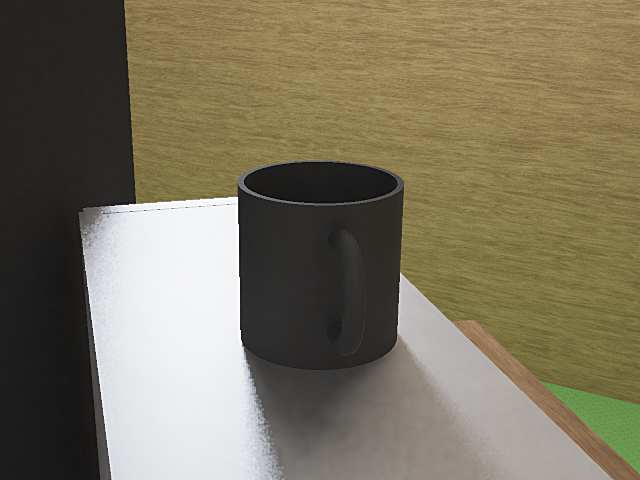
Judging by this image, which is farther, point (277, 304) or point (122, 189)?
point (122, 189)

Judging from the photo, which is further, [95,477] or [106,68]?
[95,477]

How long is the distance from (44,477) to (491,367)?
1.271 feet

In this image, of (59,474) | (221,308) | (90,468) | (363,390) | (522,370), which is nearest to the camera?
(363,390)

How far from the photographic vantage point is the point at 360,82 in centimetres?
300.7

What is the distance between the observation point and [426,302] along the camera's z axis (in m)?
0.499

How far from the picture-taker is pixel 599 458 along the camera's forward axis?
938 mm

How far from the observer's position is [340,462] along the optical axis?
0.349 m

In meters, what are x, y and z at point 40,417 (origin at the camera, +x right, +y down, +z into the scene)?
(-0.204, 0.129, 0.645)

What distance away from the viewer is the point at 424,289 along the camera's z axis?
3.121 m

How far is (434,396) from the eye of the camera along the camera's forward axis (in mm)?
399

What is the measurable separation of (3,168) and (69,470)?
0.854ft

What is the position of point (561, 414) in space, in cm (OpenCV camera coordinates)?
(27.9, 20.1, 102.2)

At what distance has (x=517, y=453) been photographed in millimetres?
356

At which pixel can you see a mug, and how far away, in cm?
(308,266), 40.4 cm

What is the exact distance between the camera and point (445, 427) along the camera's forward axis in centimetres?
37.4

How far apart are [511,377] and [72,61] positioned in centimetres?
69.1

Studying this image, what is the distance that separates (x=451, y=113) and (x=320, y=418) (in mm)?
2589
